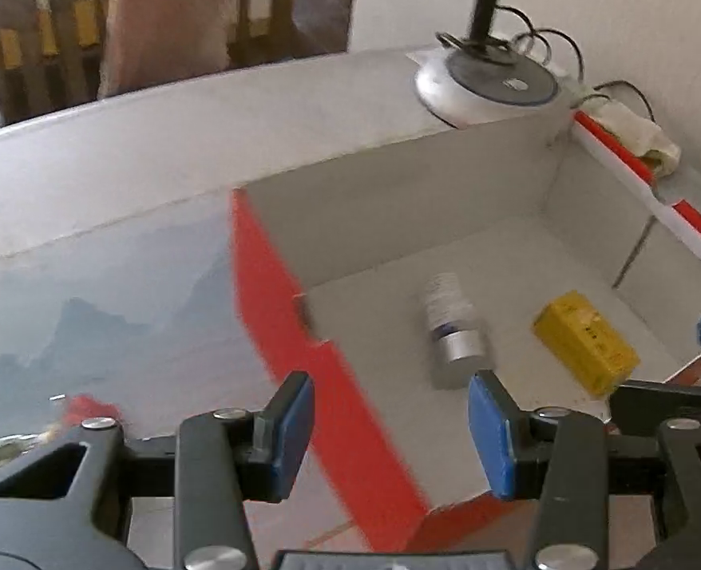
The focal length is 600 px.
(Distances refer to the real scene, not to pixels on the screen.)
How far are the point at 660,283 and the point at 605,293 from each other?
0.170 ft

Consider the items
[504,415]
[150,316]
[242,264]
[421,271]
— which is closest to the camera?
[504,415]

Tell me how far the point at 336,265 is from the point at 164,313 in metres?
0.123

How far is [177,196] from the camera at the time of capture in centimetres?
46.7

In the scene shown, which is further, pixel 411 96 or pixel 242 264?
pixel 411 96

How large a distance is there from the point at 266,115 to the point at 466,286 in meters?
0.262

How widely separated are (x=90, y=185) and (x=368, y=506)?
351 mm

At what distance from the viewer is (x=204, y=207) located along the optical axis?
18.14 inches

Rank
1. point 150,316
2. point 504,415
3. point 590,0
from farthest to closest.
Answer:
point 590,0, point 150,316, point 504,415

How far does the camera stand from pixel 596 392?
36.6 cm

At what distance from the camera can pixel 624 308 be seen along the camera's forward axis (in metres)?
0.428

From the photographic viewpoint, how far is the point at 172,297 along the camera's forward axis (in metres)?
0.400

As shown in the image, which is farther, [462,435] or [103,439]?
[462,435]

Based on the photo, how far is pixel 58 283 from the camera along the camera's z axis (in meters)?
0.396

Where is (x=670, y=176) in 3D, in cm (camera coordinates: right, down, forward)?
(33.6, -11.0, 55.9)

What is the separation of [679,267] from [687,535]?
363 millimetres

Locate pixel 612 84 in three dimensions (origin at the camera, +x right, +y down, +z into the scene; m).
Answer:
(0.338, -0.257, 0.690)

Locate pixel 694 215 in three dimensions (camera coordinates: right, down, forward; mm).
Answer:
(229, -44, 351)

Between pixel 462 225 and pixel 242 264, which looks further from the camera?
pixel 462 225

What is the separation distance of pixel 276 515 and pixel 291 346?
9.5 centimetres

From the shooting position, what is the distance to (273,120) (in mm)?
547

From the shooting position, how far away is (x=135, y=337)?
1.233 feet

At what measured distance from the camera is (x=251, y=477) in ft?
0.323
